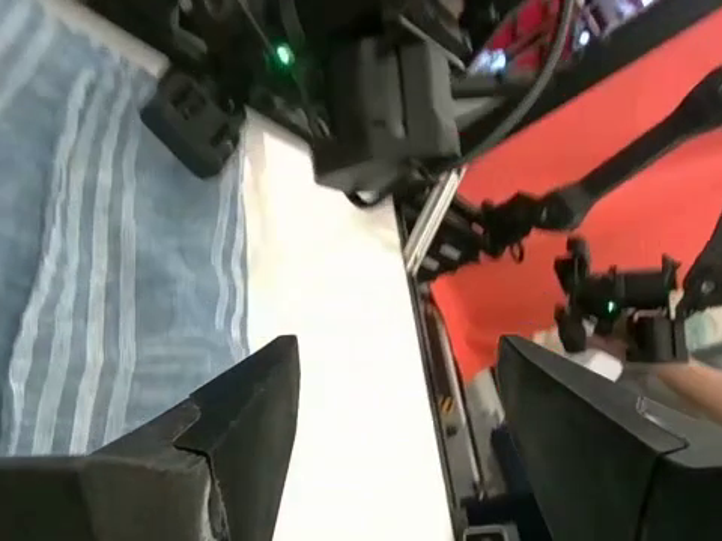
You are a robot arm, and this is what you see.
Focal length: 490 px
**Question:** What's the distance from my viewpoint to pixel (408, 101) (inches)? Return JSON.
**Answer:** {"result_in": 9.8}

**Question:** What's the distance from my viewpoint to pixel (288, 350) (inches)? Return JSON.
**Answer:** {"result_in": 3.8}

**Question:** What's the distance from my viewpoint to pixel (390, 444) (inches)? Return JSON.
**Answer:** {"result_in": 17.9}

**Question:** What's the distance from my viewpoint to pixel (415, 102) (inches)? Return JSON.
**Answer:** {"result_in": 9.7}

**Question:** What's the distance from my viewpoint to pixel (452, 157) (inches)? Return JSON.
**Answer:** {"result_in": 10.0}

